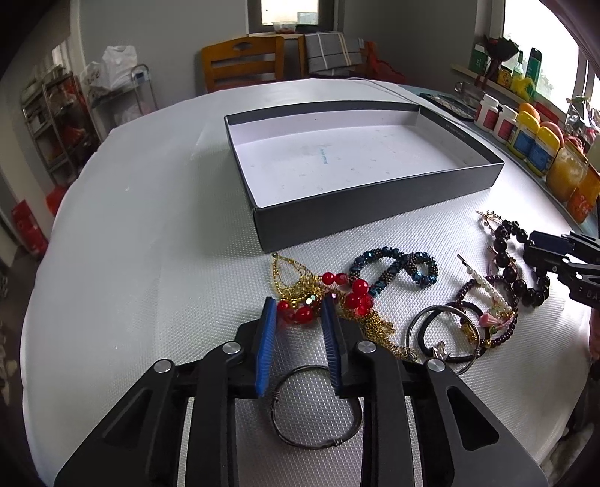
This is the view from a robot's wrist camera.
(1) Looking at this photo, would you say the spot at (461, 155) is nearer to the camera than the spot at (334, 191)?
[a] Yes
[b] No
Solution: b
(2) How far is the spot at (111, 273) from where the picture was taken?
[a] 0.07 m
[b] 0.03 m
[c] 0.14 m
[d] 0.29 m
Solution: c
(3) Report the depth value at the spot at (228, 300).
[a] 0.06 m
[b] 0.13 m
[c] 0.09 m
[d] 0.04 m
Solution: b
